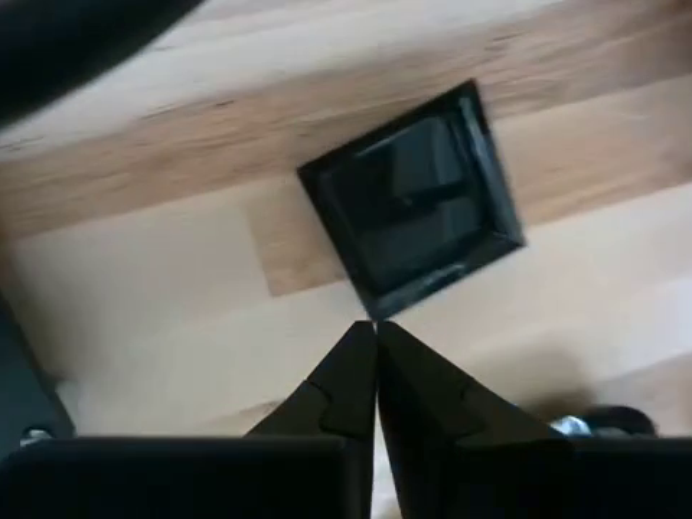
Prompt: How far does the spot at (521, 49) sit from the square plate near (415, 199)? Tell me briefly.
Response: It comes to 6.1cm.

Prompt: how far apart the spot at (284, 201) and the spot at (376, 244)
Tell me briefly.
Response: About 3.6cm, straight-line.

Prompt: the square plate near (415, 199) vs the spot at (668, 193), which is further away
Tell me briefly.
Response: the spot at (668, 193)

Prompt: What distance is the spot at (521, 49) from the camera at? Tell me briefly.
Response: Estimated at 15.9cm.

